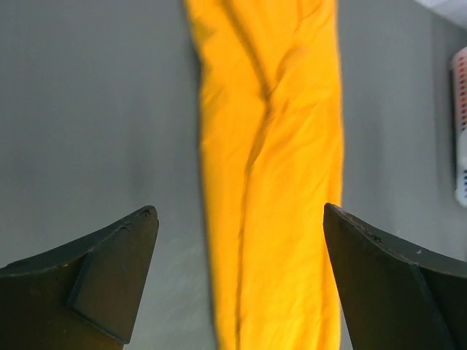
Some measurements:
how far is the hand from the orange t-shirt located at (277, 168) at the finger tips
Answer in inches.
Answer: About 5.9 inches straight-line.
